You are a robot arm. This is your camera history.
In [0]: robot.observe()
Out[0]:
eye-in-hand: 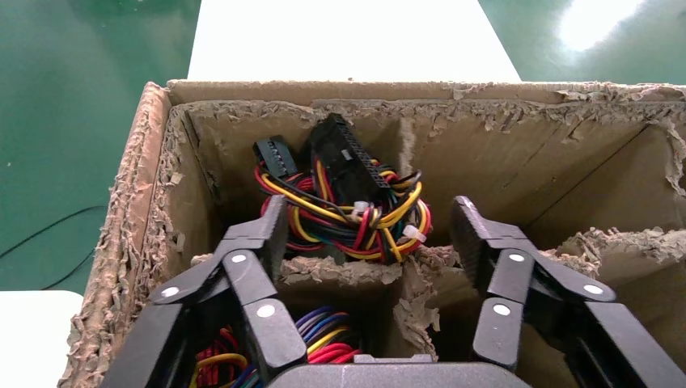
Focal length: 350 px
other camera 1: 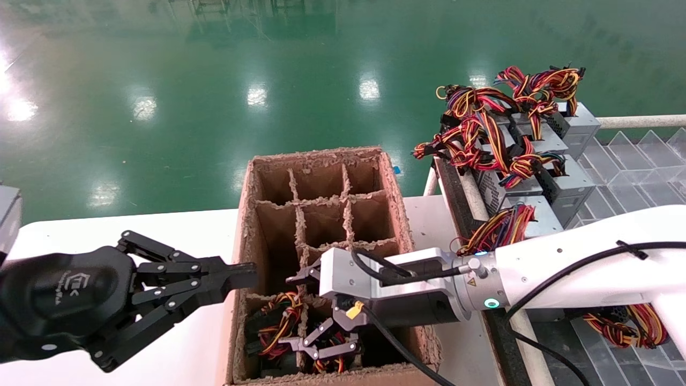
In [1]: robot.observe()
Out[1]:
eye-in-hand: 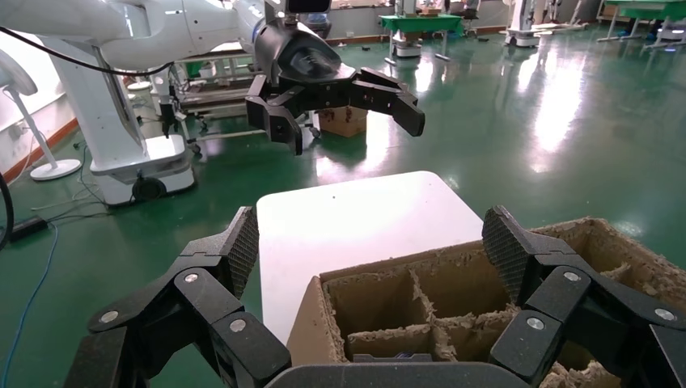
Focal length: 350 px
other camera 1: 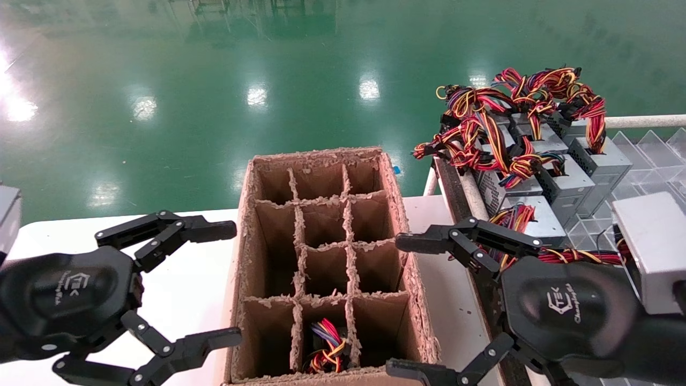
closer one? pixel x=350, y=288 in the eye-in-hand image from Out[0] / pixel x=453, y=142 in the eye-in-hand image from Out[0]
Pixel x=350, y=288 in the eye-in-hand image from Out[0].
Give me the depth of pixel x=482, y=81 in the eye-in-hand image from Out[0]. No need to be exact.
188 mm.
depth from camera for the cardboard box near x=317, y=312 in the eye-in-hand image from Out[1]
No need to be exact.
370 mm.
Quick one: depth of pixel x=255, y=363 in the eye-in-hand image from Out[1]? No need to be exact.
72 mm.
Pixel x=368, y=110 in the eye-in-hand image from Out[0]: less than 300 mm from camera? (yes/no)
Yes.
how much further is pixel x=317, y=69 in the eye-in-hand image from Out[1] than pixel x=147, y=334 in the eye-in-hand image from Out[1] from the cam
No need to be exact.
278 mm.
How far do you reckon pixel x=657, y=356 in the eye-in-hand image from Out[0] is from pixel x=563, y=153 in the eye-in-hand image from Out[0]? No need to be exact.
197 mm.
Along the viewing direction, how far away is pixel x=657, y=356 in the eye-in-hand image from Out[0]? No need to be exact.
73 mm.
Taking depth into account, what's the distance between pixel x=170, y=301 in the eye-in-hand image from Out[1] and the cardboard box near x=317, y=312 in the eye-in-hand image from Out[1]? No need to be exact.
289 mm.
